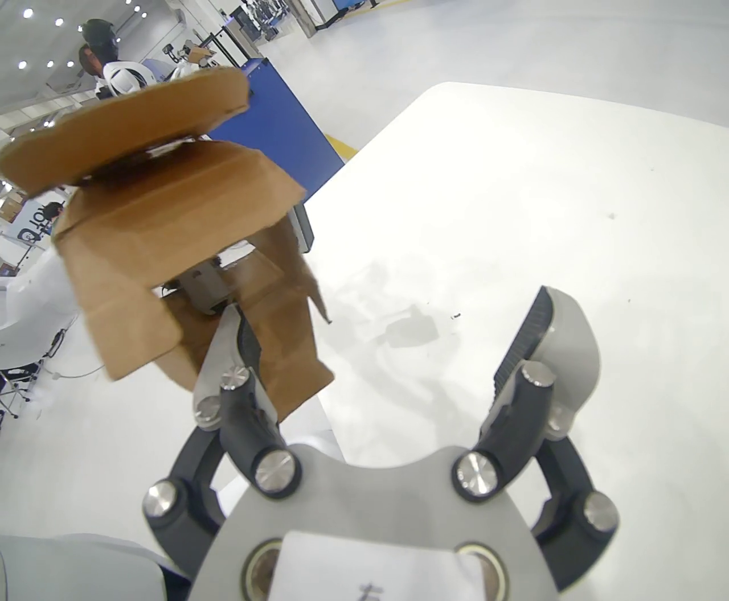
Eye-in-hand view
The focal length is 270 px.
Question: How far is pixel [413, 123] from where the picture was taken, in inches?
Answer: About 23.5 inches.

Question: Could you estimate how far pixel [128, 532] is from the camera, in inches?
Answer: I'd say 49.3 inches.

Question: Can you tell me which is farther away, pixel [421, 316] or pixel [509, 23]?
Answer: The more distant is pixel [509, 23].

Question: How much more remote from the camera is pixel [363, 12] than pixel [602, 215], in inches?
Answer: Just about 157.6 inches.

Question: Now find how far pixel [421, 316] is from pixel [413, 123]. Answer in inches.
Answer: About 18.4 inches.

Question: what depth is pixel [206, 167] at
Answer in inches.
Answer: 4.1 inches.

